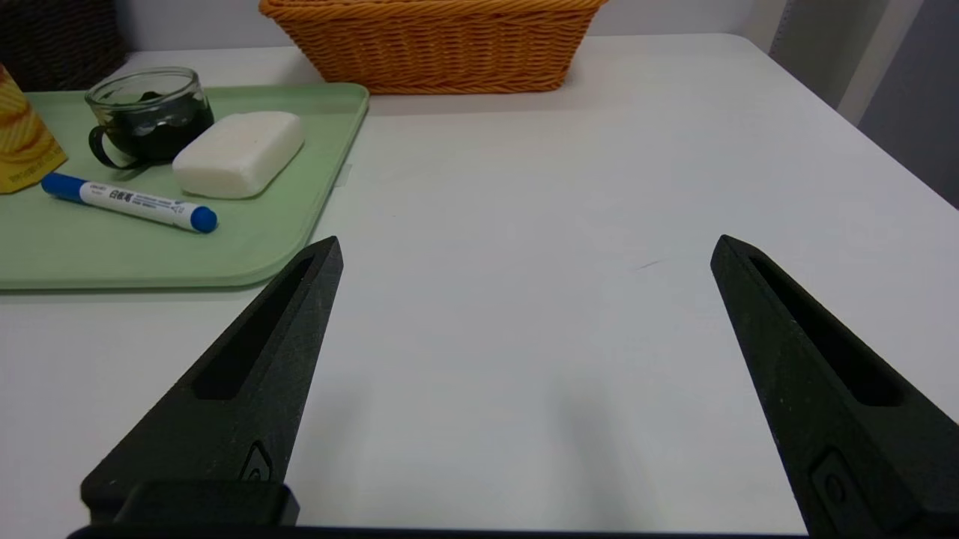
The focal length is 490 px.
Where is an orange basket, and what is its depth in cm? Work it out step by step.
Location: (434, 46)
Edges: (298, 47), (578, 47)
Size in pixels = 578 - 298 = 280 px
Actual size ≈ 24.4 cm
Distance from the camera = focal length * actual size / size in pixels = 490 * 24.4 / 280 = 42.7 cm
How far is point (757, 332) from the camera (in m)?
0.10
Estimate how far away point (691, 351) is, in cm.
22.7
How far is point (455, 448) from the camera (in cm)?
19.6
